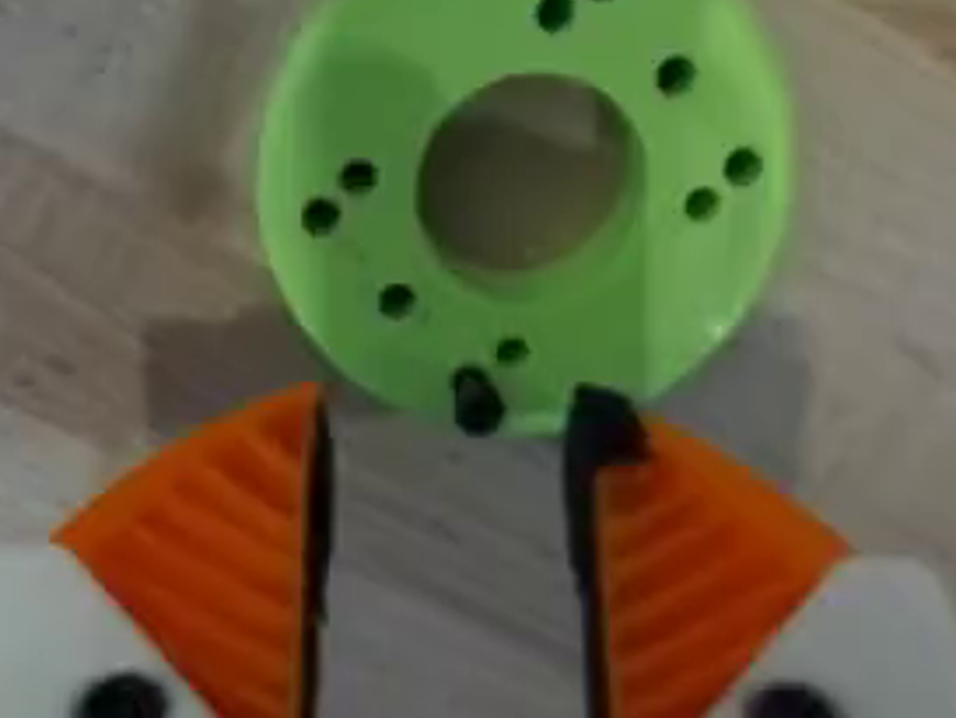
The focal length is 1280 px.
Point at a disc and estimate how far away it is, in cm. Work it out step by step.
Pixel: (642, 292)
Edges: (257, 166), (793, 166)
Span in the image = 793 − 257 = 536 px
Real span ≈ 8.6 cm
Distance from the camera = focal length × real span / span in the image = 1280 × 8.6 / 536 = 20.5 cm
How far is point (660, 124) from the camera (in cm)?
20.3
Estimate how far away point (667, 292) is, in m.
0.213
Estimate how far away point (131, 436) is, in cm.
23.7
